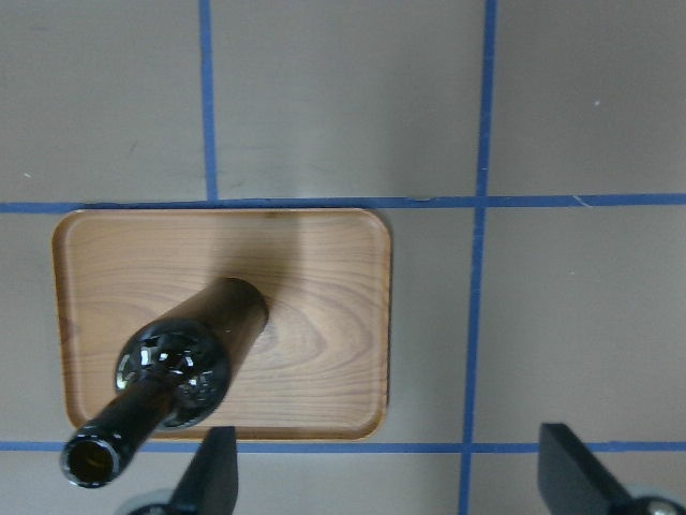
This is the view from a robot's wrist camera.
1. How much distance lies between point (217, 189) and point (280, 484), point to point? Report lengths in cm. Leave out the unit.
30.0
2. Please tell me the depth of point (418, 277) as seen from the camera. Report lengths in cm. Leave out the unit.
46.8
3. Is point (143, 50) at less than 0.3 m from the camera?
no
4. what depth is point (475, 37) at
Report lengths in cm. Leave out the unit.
43.5
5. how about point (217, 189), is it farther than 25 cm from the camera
yes
